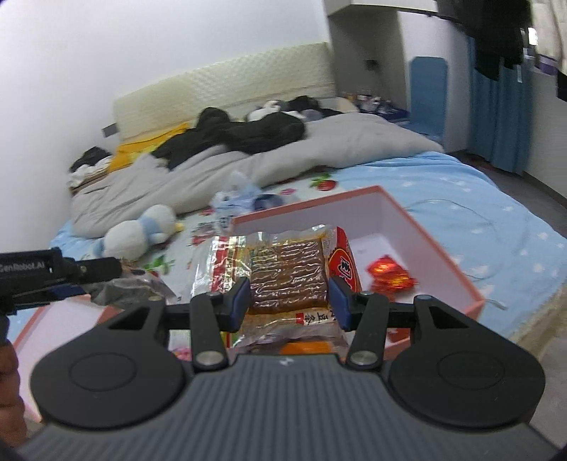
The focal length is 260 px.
(1) What's the camera-distance offset of the spot at pixel <425, 141> beyond the spot at pixel <449, 291> (cm)? Roughly is fine.
Solution: 56 cm
(2) Is the bed near <425, 177> or is the spot at pixel <265, 121> the farther one from the camera?
Solution: the spot at pixel <265, 121>
(3) What's the spatial distance between the bed near <425, 177> and the spot at pixel <233, 122> (cm)? Roughly is fine.
Solution: 97 cm
(4) Pick the nearer of the spot at pixel <377, 308> and the spot at pixel <326, 126>.
Solution: the spot at pixel <377, 308>
(5) Give the 3D distance separating the spot at pixel <326, 126> and the spot at pixel <377, 308>. Use cm. Roughly is fine.
Solution: 111 cm
(6) What's the depth to the spot at pixel <168, 151> (cm)? Roughly is fine.
Solution: 120 cm
(7) How far off is the spot at pixel <233, 122> from whoever took this picture (cm)? Roughly is fine.
Solution: 128 cm
(8) Any idea how far the spot at pixel <449, 291> is from the spot at pixel <168, 151> (cm)? Roughly is fine.
Solution: 129 cm
